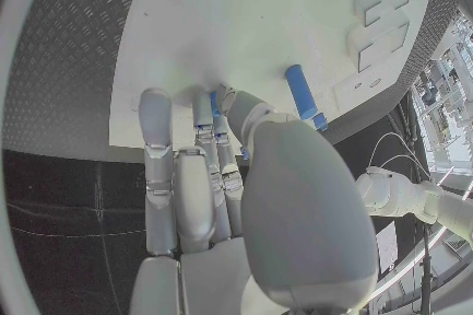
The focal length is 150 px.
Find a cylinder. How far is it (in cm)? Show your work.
Pixel: (305, 102)
Endpoints: (292, 66), (310, 117)
Size in pixels = √((310 - 292)² + (117 - 66)²) = 54 px
True size ≈ 4.4 cm
Depth = focal length · true size / size in pixels = 150 · 4.4 / 54 = 12.2 cm
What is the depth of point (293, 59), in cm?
13.3
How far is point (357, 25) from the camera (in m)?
0.103
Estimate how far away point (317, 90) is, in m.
0.193
